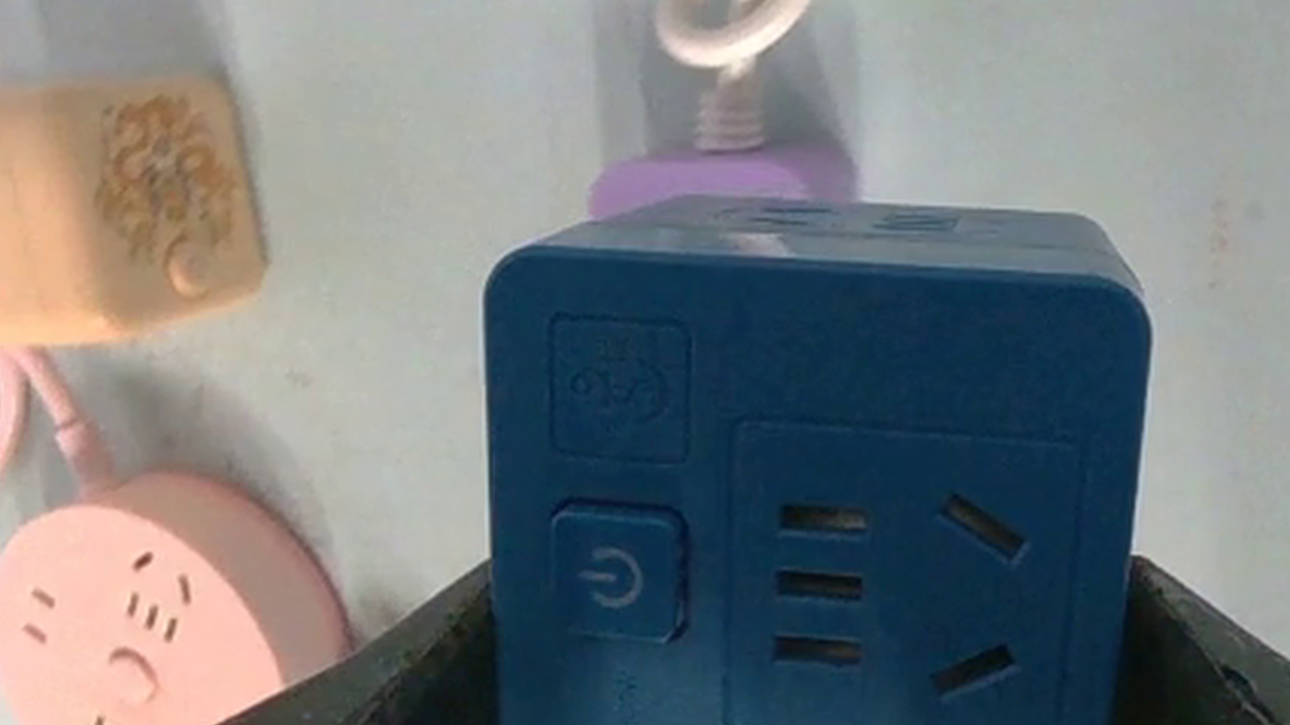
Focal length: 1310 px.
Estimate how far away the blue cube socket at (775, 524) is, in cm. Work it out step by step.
True span ≈ 5.6 cm
Edges: (493, 497), (1128, 560)
Apparent span = √((1128 - 493)² + (560 - 497)²) = 638 px
Depth = focal length · true span / apparent span = 1310 · 5.6 / 638 = 11.5 cm
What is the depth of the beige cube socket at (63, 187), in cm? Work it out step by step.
True span ≈ 5.5 cm
Edges: (51, 86), (82, 342)
Apparent span = √((82 - 51)² + (342 - 86)²) = 258 px
Depth = focal length · true span / apparent span = 1310 · 5.5 / 258 = 27.9 cm
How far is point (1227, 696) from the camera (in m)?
0.101
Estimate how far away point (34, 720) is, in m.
0.371
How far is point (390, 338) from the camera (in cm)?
33.2
